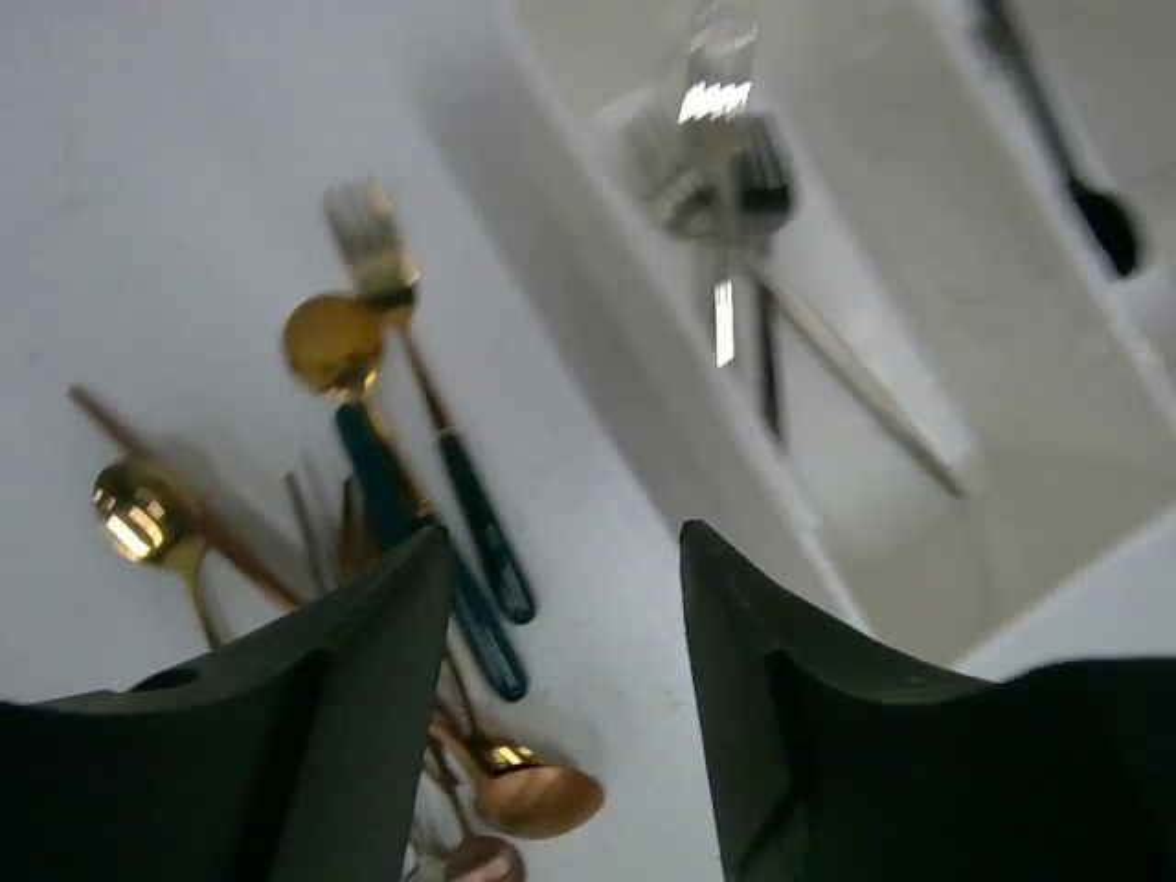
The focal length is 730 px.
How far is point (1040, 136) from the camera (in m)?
0.371
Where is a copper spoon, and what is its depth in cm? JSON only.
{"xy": [533, 794], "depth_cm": 27.8}
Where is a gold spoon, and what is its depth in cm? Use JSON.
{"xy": [331, 346], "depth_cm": 30.1}
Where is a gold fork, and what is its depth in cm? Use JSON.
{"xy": [375, 239], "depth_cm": 31.4}
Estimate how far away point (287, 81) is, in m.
0.316
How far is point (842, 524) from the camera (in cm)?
33.2
